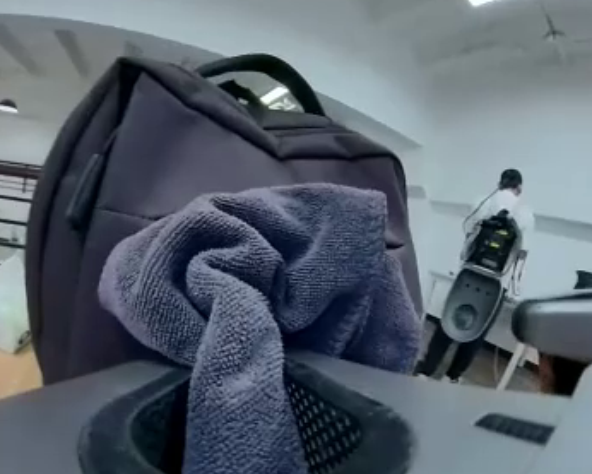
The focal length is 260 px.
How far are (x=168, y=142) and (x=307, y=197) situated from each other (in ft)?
0.271

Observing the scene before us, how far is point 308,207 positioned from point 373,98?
3012 mm

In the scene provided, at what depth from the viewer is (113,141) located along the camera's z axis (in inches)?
3.84

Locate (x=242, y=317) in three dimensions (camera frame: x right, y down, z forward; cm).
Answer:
(-1.5, 2.4, 7.2)

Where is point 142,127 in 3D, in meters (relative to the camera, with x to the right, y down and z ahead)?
(-0.076, -0.056, 0.109)

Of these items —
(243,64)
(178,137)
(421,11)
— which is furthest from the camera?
(421,11)

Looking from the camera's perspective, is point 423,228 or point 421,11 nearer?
point 421,11

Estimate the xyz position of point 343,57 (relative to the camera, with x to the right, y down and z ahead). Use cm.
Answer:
(54.2, -178.0, 230.1)

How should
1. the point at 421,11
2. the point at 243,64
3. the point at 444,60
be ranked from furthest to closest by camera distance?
1. the point at 444,60
2. the point at 421,11
3. the point at 243,64

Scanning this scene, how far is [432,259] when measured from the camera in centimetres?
323.3

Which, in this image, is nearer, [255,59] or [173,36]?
[255,59]

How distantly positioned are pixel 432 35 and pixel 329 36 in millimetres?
1338

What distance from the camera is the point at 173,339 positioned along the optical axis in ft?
0.244

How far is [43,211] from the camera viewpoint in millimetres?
83

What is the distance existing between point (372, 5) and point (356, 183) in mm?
3317

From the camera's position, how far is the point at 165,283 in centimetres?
7.7

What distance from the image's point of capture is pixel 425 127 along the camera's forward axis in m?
3.129

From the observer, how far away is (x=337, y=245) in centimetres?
10.1

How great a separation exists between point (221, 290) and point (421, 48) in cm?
393.9

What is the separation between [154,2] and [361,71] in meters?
2.069

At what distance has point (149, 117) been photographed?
0.113m

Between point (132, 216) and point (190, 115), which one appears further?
point (190, 115)

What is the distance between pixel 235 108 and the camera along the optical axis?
187 mm
